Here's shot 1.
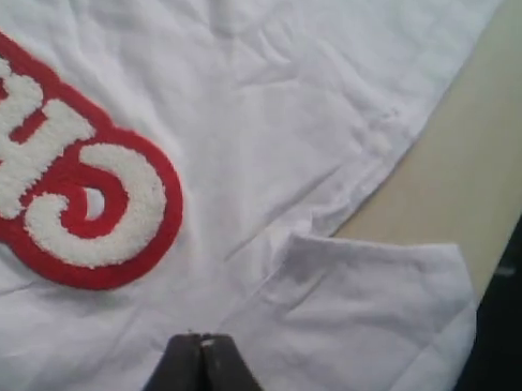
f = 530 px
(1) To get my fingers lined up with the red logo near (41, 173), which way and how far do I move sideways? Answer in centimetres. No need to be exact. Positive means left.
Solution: 8
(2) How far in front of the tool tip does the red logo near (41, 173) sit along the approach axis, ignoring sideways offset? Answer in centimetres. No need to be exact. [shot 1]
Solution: 16
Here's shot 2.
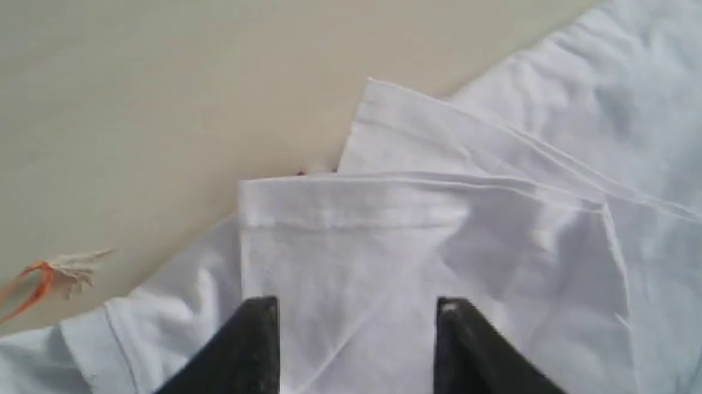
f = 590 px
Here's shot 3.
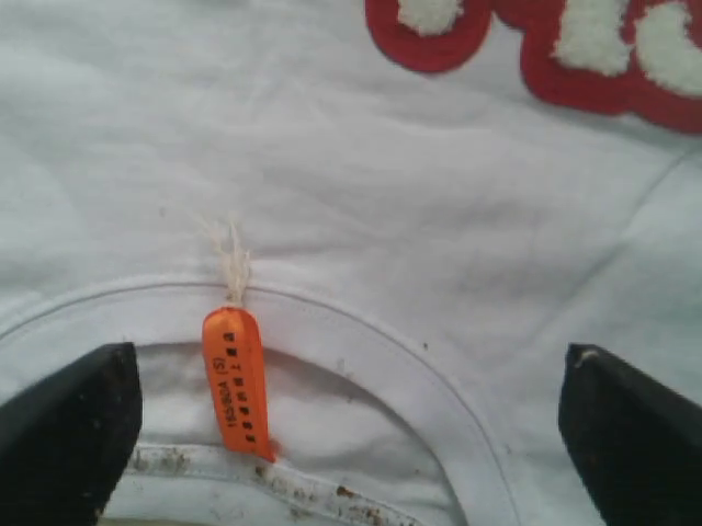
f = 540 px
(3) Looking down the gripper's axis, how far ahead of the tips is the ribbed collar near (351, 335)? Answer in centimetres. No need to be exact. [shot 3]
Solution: 5
